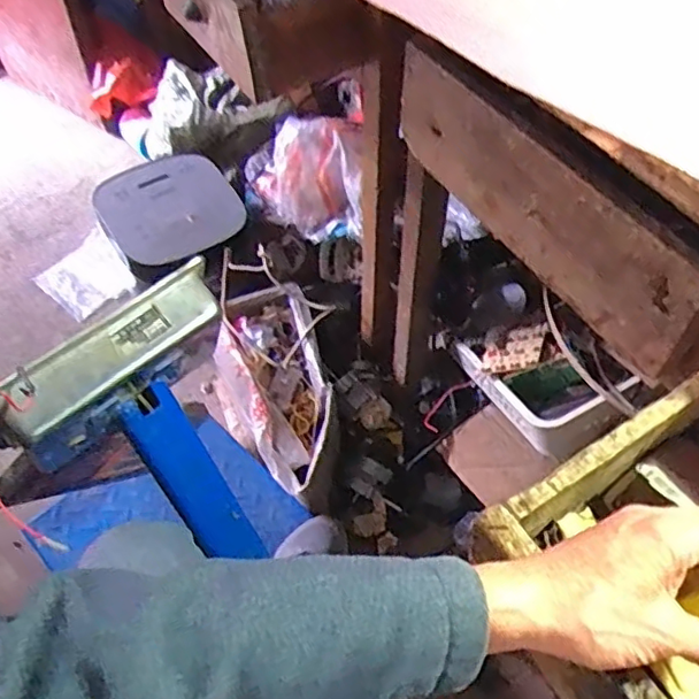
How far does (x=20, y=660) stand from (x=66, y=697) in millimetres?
24

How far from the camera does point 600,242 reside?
0.573 meters

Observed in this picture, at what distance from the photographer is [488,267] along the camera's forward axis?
3.663ft

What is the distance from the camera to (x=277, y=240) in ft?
4.542

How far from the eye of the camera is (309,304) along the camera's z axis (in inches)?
47.85

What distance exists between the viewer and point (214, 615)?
0.308 m

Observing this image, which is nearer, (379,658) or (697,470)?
(379,658)

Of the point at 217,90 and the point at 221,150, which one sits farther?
the point at 217,90

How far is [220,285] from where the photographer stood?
4.027 feet

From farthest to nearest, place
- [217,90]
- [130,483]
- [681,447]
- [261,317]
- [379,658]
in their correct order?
[217,90]
[261,317]
[130,483]
[681,447]
[379,658]

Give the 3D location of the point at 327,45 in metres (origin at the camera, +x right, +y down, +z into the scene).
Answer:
(-0.027, -0.363, 0.805)

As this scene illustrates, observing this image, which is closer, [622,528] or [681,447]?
[622,528]

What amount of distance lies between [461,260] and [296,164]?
47.2 centimetres

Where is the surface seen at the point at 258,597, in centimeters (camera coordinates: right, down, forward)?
(-4.3, 11.7, 31.8)

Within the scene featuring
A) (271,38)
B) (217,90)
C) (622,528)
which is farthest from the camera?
(217,90)

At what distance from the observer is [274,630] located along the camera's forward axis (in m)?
0.307

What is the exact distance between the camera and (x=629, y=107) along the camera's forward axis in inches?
19.96

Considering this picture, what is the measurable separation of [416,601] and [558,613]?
72 mm

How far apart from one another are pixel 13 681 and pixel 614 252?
0.512 metres

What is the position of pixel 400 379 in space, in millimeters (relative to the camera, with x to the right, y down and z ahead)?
(94, 56, 1244)

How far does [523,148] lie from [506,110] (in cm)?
4.2

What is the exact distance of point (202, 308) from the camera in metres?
0.615

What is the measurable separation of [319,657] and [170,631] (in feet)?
0.223
